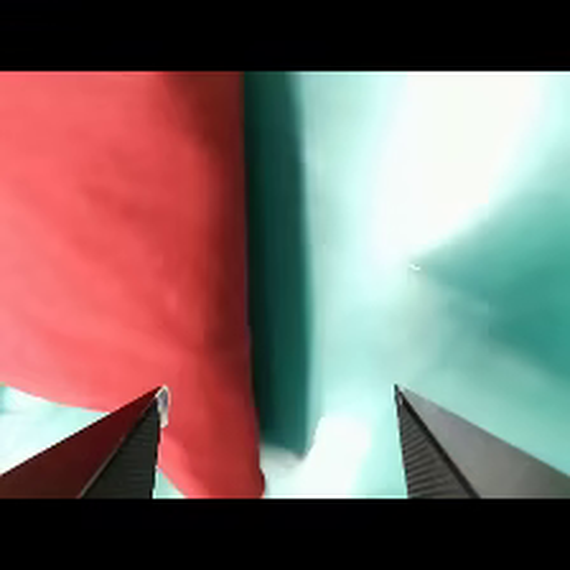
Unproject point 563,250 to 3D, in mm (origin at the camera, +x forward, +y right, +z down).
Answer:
(144, 78, -16)

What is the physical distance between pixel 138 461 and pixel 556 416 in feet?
0.368

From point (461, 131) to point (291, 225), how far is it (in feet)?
0.208

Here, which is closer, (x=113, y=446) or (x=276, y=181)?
(x=113, y=446)

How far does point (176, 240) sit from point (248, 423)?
79 mm

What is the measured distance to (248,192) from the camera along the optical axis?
0.201m

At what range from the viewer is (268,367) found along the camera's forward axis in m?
0.231

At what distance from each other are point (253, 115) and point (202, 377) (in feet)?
0.312

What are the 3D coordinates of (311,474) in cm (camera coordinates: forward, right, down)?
(24.0, 2.6, 6.5)

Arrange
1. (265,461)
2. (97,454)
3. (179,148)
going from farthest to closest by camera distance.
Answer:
(265,461) → (179,148) → (97,454)

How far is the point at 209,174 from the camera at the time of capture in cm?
18.3

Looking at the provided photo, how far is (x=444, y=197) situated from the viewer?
0.159 m

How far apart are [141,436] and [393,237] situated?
0.092 meters

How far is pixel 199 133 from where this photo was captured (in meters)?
0.178

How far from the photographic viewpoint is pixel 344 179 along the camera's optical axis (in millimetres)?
177

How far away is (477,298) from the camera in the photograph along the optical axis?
16.3 cm

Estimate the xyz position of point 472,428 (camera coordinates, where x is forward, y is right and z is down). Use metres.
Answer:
(0.135, 0.052, 0.026)

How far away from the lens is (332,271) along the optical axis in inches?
7.54

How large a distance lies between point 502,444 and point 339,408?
3.58 inches

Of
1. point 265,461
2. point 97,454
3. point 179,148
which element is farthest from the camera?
point 265,461

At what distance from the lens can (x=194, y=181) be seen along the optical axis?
18.6 centimetres
